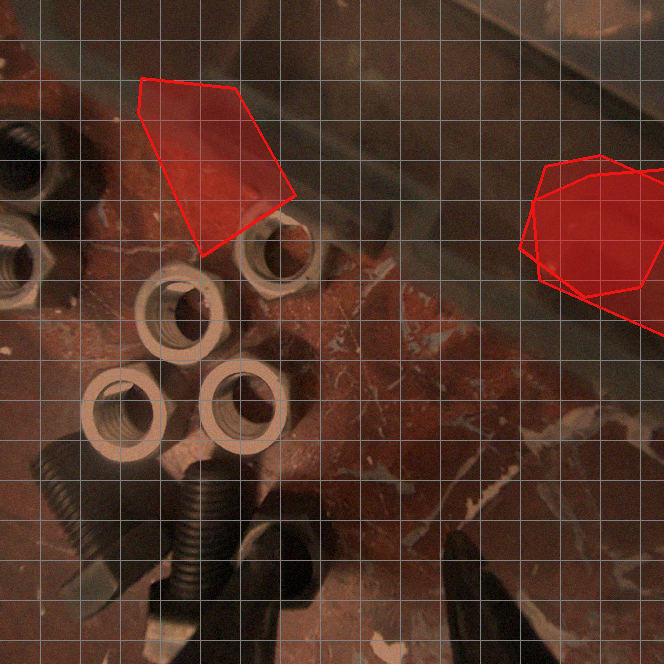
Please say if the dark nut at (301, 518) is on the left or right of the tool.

left

